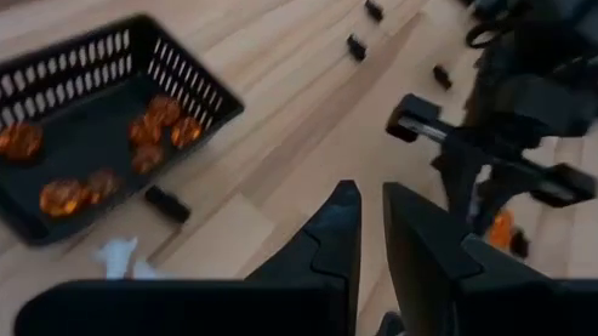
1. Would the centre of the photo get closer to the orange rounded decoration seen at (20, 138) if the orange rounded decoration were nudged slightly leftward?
no
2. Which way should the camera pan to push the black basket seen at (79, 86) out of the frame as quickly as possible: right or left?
right
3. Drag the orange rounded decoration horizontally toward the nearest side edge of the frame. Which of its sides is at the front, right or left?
left
